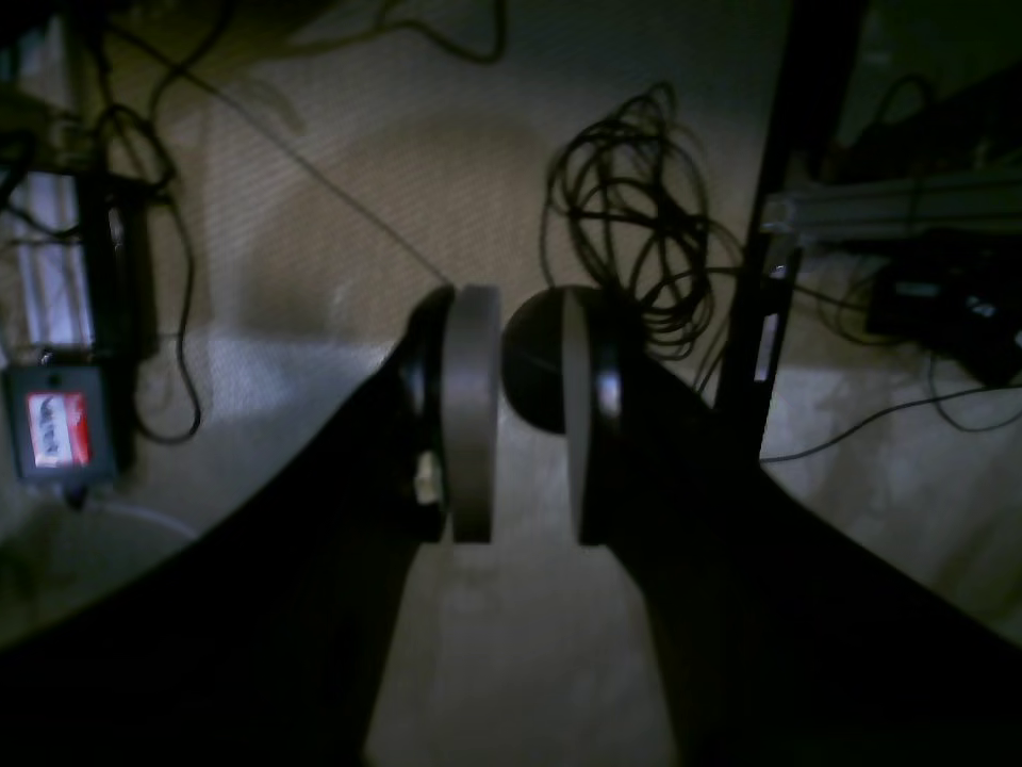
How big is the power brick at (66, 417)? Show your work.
Real size ≈ 13.1 cm
Edges: (63, 365), (70, 486)
Size in the image = √((70 − 63)² + (486 − 365)²) = 121 px
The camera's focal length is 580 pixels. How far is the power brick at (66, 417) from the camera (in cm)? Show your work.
Depth = focal length × real size ÷ size in the image = 580 × 13.1 ÷ 121 = 62.8 cm
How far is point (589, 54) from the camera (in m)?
0.759
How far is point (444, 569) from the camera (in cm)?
85.7
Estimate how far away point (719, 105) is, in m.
0.820
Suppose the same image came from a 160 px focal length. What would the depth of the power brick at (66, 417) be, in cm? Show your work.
Depth = focal length × real size ÷ size in the image = 160 × 13.1 ÷ 121 = 17.3 cm
